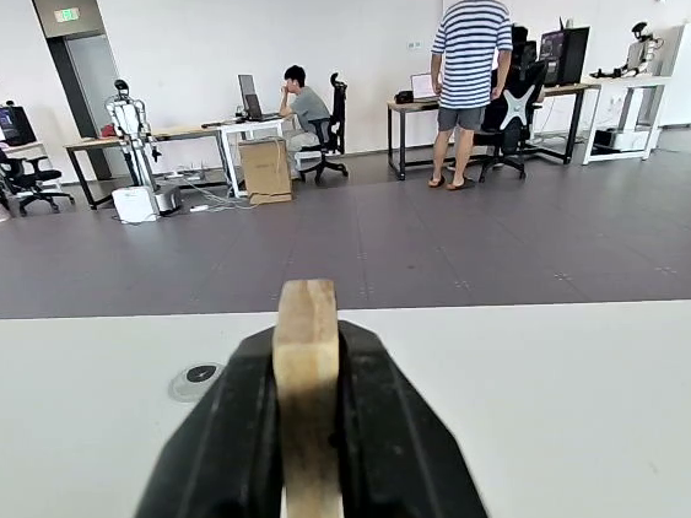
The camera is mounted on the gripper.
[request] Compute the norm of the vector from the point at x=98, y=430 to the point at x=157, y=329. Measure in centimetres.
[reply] 13.9 cm.
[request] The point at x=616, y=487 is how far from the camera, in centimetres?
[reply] 22.0 cm.
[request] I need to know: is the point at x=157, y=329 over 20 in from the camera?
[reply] Nope.
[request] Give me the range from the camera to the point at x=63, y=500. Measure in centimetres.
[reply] 23.1 cm.
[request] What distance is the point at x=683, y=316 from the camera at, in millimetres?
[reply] 357 mm.
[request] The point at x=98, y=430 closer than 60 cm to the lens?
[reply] Yep.
